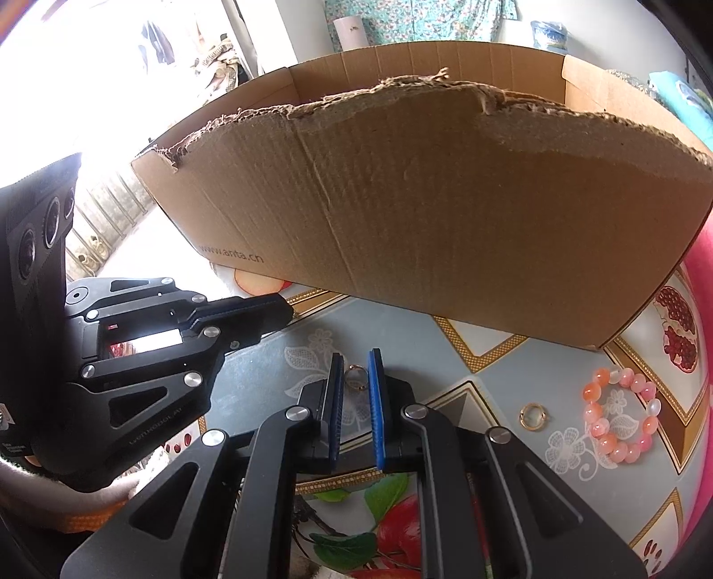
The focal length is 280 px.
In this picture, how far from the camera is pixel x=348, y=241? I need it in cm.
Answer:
around 11.2 centimeters
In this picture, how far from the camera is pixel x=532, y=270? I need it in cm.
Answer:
around 8.1 centimeters
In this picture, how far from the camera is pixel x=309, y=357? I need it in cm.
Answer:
around 14.0 centimeters
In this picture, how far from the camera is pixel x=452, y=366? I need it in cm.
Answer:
around 11.9 centimeters
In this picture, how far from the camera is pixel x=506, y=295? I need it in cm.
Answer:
around 9.9 centimeters
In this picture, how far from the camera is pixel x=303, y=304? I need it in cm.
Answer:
around 16.2 centimeters
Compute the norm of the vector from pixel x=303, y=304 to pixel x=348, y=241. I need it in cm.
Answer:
around 6.4 centimeters
